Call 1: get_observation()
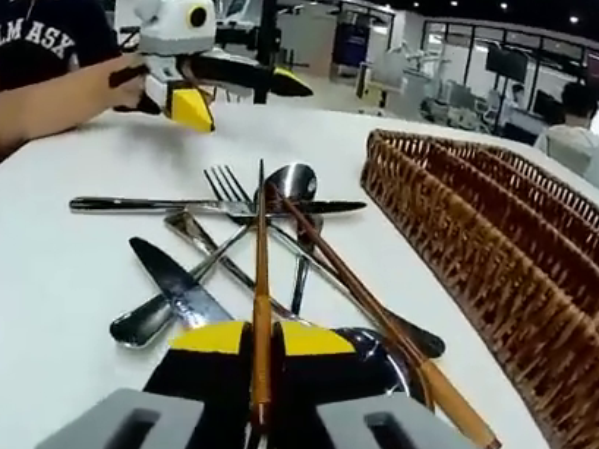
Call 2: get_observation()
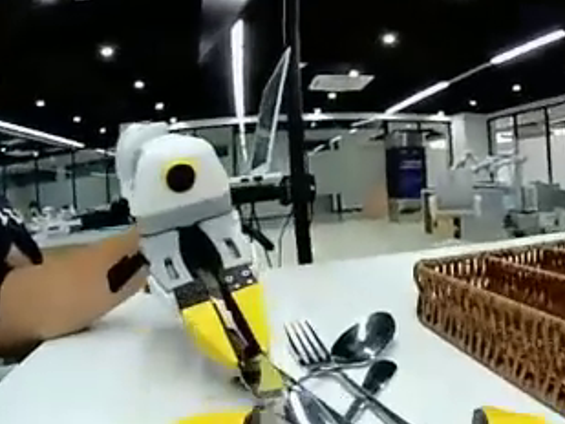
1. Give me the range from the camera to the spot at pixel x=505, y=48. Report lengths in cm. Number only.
412.7
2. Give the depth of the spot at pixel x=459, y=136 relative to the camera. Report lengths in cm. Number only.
519.9
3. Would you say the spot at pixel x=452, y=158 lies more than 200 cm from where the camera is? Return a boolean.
true
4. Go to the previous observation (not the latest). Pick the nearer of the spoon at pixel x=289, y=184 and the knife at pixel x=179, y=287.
knife
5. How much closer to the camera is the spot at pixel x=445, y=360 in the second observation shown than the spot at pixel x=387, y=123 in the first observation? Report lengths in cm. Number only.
31.2
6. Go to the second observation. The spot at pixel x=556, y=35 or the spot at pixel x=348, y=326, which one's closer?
spot at pixel x=348, y=326
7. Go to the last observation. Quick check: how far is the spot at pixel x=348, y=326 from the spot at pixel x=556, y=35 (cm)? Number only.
497.8
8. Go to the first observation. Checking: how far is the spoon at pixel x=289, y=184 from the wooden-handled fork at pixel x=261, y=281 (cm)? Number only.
11.2
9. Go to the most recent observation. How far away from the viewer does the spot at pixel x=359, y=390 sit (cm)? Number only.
21.4
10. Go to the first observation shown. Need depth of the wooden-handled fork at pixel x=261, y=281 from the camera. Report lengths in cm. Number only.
14.3
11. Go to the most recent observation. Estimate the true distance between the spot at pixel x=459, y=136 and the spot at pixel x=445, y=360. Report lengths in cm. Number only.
568.1
